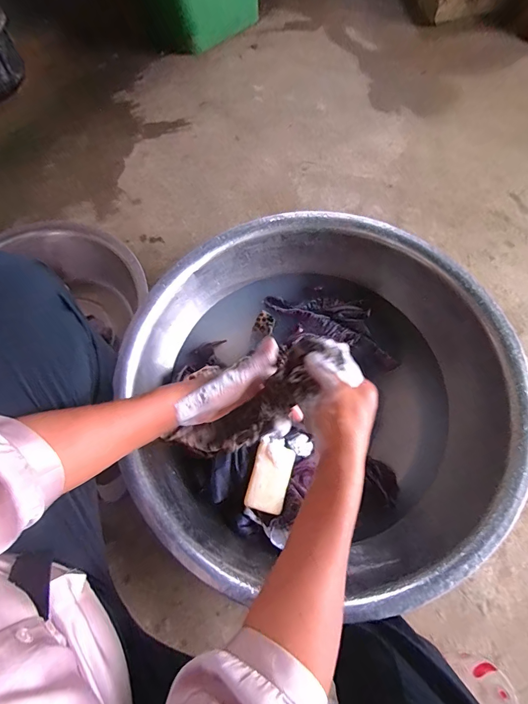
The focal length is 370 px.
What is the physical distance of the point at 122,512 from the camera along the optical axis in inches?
27.68

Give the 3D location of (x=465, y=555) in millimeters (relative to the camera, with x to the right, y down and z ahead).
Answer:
(277, 280, 504)

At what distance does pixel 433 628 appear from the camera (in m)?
0.632

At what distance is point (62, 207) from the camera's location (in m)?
0.942

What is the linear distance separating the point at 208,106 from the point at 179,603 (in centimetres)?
124.2

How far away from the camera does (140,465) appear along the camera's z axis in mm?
561

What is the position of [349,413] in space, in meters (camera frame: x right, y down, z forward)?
(0.083, 0.060, 0.359)

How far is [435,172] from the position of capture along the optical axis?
39.71 inches

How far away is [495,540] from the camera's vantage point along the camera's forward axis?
0.505 metres

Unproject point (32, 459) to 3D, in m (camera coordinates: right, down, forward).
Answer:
(-0.210, 0.097, 0.328)

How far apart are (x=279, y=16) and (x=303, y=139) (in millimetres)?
551

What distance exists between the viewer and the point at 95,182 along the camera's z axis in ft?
3.233

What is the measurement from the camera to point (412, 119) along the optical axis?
3.567ft

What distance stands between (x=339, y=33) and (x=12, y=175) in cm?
108.5

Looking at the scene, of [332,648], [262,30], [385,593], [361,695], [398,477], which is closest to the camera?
[332,648]

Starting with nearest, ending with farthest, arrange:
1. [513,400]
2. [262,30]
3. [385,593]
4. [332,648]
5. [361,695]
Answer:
[332,648] < [361,695] < [385,593] < [513,400] < [262,30]

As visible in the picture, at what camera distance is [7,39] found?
103.9 centimetres

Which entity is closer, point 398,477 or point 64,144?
point 398,477

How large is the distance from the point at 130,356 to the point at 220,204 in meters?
0.529

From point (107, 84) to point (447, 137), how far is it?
3.638 feet

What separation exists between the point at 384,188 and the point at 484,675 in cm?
102.5

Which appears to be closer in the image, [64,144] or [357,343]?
[357,343]

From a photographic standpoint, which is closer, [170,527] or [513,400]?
[170,527]
